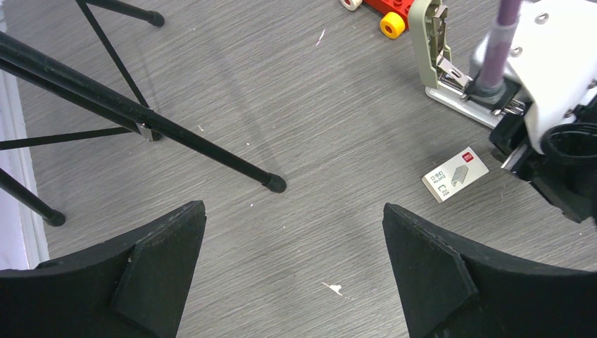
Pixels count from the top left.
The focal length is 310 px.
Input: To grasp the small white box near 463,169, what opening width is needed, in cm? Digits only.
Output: 3.0
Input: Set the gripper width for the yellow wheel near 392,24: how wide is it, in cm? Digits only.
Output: 2.4
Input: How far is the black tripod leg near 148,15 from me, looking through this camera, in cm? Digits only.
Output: 39.1
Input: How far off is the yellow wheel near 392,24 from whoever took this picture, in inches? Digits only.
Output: 13.3
